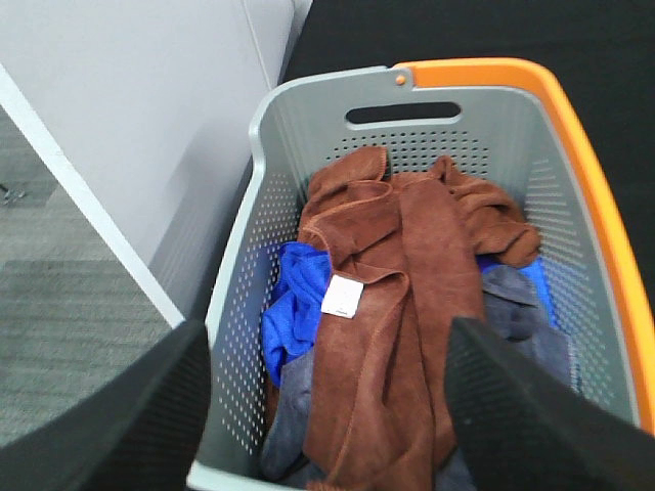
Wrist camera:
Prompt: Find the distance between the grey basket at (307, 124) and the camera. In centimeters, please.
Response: I'd estimate 52.1 centimeters.

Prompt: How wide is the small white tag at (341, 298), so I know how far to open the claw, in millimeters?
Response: Approximately 27 millimeters.

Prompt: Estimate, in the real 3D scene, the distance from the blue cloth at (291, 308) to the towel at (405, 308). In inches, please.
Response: ~4.2 inches

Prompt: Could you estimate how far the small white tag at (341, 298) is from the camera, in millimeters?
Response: I'd say 405 millimeters.

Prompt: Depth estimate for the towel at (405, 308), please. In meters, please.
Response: I'd estimate 0.399 meters.

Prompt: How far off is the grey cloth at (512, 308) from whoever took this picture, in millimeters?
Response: About 428 millimeters from the camera.

